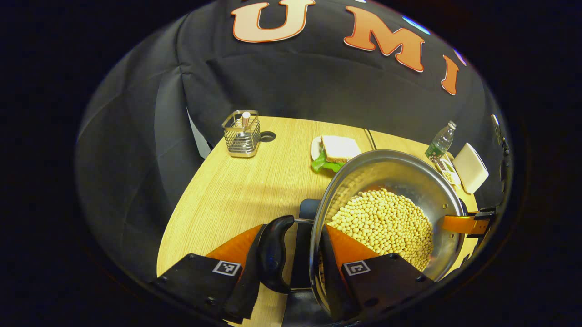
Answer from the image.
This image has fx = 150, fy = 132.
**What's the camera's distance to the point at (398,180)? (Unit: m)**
About 0.191 metres

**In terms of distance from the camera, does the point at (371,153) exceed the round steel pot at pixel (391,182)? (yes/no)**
No

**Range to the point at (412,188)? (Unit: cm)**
About 18.1 centimetres

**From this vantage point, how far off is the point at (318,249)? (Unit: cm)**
About 9.8 centimetres

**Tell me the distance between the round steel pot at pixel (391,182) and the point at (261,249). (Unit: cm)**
About 21.6 centimetres

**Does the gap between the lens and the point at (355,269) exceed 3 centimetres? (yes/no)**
Yes

